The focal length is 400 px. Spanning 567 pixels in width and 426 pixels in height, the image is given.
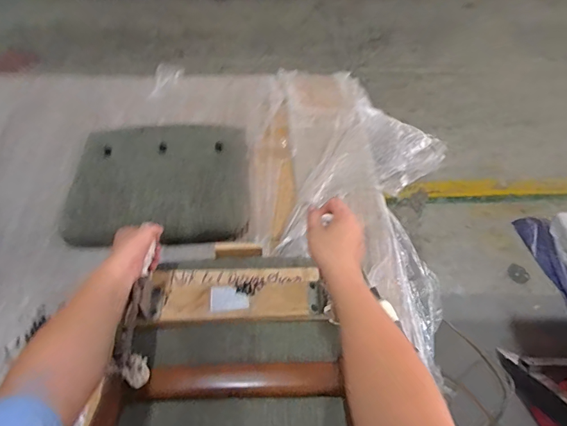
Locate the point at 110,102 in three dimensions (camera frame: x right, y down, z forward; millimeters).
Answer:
(-520, -331, 1188)

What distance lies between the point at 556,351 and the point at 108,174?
1.558 metres

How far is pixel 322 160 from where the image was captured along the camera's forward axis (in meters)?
1.133

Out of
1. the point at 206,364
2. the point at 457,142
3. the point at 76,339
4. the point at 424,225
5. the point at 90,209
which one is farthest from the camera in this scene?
the point at 457,142

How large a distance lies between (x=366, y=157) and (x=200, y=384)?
751mm

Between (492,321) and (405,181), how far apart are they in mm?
856

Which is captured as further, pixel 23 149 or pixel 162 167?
pixel 23 149

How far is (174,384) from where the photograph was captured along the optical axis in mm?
678

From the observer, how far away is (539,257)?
1835mm

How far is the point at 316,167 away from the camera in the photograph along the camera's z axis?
43.96 inches

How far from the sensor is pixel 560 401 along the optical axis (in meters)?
1.280

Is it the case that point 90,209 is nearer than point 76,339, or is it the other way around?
point 76,339

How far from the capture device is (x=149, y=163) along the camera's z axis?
1.025m

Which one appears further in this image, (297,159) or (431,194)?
(431,194)

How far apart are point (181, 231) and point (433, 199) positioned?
5.001ft

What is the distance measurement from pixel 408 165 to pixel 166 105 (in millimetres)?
787

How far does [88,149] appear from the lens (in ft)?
3.679

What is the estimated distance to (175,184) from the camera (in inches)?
38.20

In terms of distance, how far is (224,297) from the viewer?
0.748 meters

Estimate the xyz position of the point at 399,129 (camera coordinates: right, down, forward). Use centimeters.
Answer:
(35.1, -25.2, 119.9)

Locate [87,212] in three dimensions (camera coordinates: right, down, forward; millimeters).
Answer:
(-486, -2, 981)

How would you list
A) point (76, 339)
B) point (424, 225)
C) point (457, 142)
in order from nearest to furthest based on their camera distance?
1. point (76, 339)
2. point (424, 225)
3. point (457, 142)

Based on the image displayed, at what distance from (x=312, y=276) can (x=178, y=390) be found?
31.1 centimetres
